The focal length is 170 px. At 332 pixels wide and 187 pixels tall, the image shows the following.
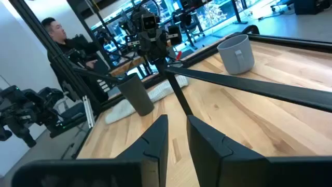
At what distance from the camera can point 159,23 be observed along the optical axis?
0.600 meters

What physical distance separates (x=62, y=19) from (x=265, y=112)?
14.594ft

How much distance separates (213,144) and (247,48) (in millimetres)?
450

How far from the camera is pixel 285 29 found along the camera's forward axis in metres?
2.739

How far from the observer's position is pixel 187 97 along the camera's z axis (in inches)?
20.51

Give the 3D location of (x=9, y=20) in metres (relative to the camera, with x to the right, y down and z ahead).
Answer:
(-3.058, -1.410, 3.290)

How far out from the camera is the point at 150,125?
487 millimetres

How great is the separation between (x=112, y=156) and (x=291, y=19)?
3.793m

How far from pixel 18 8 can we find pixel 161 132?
827mm

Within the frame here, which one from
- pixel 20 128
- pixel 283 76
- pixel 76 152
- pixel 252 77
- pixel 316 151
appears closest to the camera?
pixel 316 151

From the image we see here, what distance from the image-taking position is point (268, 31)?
3034 mm

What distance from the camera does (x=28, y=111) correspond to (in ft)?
2.402

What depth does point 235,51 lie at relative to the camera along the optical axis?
445 millimetres

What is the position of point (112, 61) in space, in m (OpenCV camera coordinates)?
(-0.710, -0.413, 2.247)

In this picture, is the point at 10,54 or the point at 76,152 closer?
the point at 76,152

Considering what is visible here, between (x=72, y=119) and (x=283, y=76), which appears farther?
(x=72, y=119)

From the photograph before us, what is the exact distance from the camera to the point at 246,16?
443.8 cm
